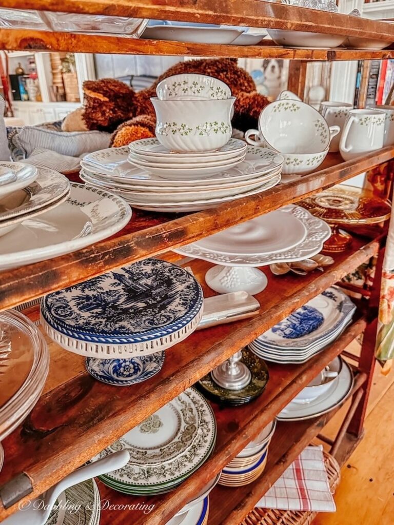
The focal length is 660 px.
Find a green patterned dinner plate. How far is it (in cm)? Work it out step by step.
Pixel: (165, 445)
Edges: (114, 485), (211, 409)
Apparent size = √((211 − 114)² + (485 − 409)²) = 123 px
Real size ≈ 20.6 cm
Depth = focal length × real size / apparent size = 660 × 20.6 / 123 = 110.5 cm
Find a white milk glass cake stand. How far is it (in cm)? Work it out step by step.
Pixel: (258, 247)
Edges: (181, 254), (326, 223)
Apparent size = √((326 − 181)² + (254 − 223)²) = 148 px
Real size ≈ 25.2 cm
Depth = focal length × real size / apparent size = 660 × 25.2 / 148 = 112.4 cm
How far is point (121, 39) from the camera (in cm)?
77.4
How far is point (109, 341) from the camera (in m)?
0.84
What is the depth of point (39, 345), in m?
0.82
